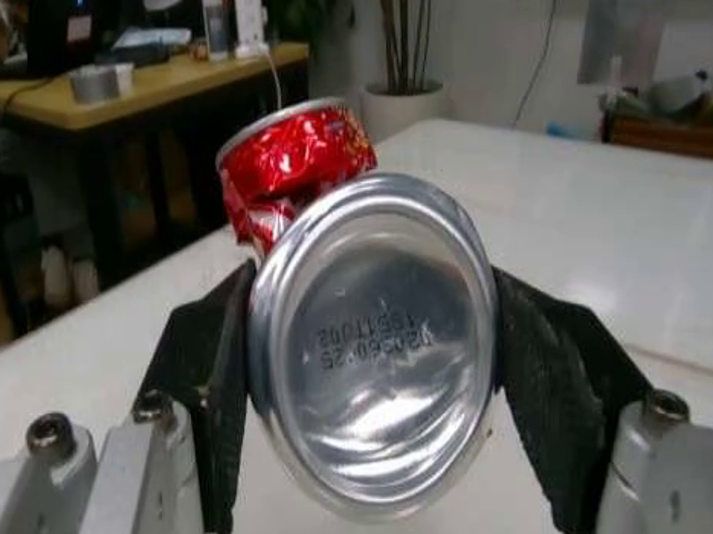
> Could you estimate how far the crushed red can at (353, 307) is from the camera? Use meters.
That's 0.121 m.
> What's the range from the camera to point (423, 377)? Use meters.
That's 0.122 m.
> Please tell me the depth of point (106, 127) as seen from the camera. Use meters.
The depth is 1.058 m.
